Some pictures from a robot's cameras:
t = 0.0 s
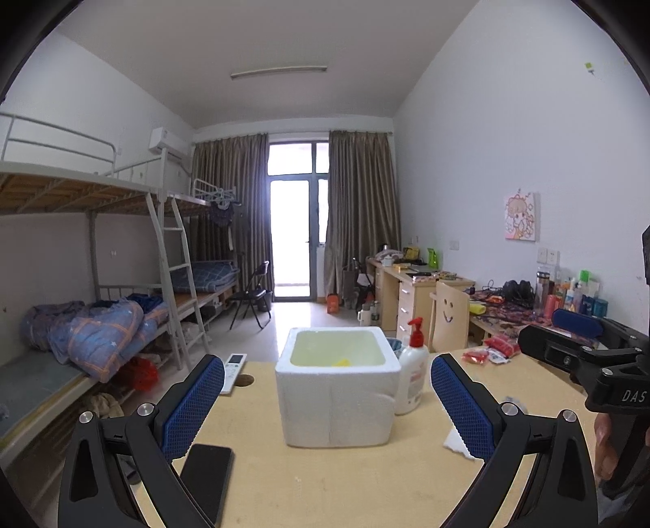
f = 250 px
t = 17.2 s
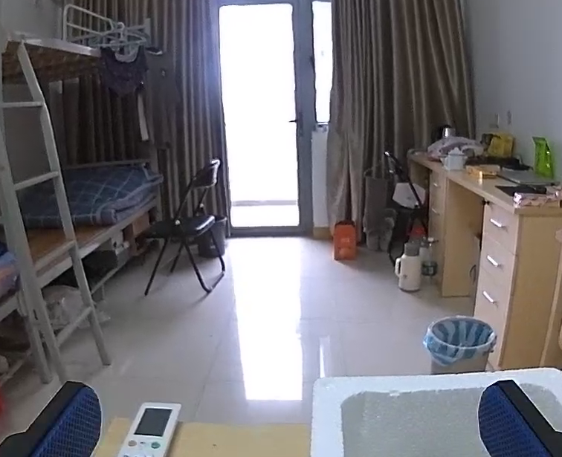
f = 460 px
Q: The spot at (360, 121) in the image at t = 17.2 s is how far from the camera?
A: About 3.3m from the camera.
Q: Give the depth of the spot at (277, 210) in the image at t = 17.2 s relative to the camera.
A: Approximately 3.8m.
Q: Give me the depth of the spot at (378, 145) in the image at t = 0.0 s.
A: 3.5m, roughly.
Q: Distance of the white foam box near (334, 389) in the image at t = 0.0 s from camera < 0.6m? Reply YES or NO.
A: YES.
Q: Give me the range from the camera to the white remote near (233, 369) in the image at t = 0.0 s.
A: I'd say 0.6m.
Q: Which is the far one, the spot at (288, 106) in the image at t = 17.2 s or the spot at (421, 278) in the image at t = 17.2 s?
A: The spot at (288, 106) in the image at t = 17.2 s is deeper.
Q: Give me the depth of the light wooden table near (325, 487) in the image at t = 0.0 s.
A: Maybe 0.3m.
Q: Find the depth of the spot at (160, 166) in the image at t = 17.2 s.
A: The camera is 3.5m from the spot at (160, 166) in the image at t = 17.2 s.
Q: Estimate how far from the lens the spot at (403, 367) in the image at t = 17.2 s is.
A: Somewhere near 1.8m.
